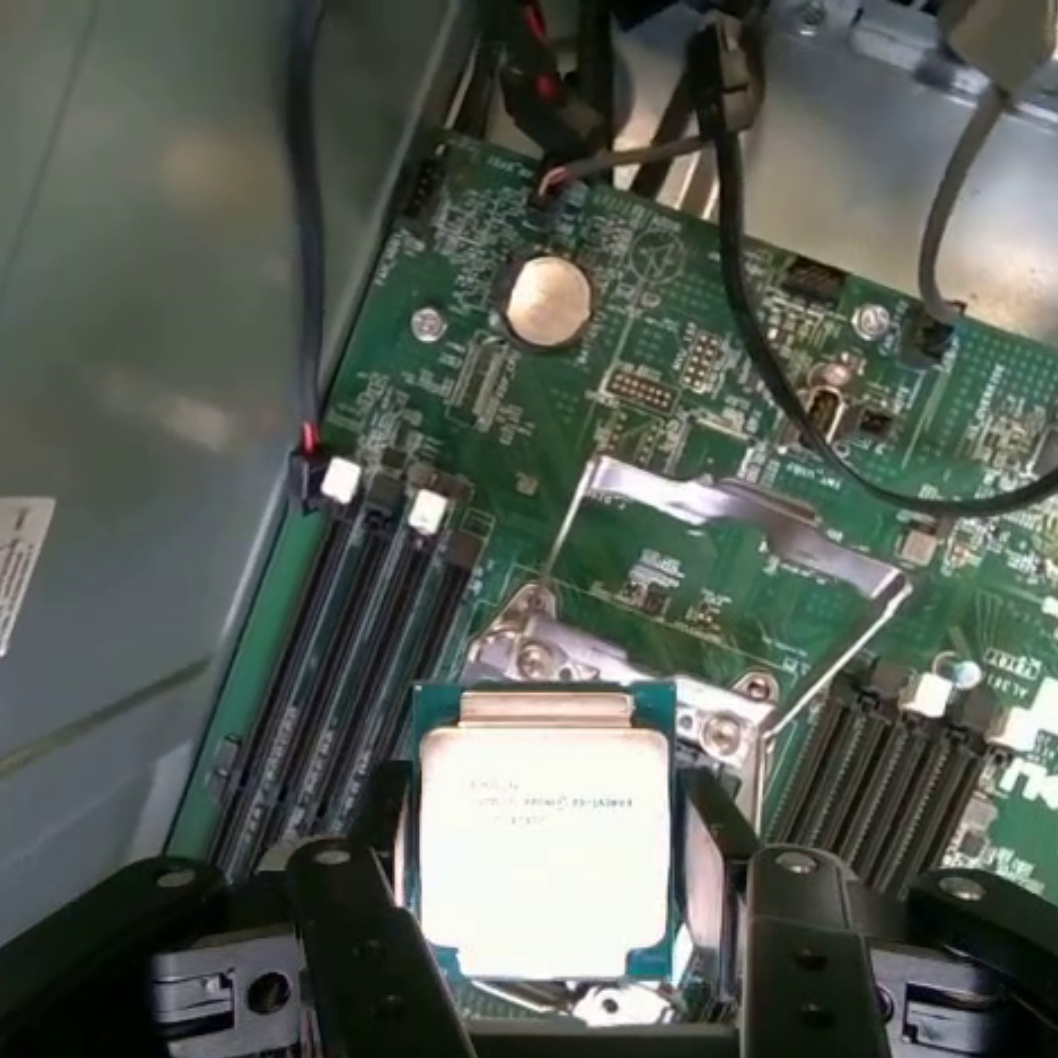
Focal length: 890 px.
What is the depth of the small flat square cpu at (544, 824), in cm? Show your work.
Real span ≈ 3.9 cm
Endpoints: (544, 725), (544, 980)
Span in pixels = 980 - 725 = 255 px
Distance from the camera = focal length * real span / span in pixels = 890 * 3.9 / 255 = 13.6 cm
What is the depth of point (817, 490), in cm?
20.4
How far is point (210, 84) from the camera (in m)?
0.109
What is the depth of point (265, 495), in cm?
19.9
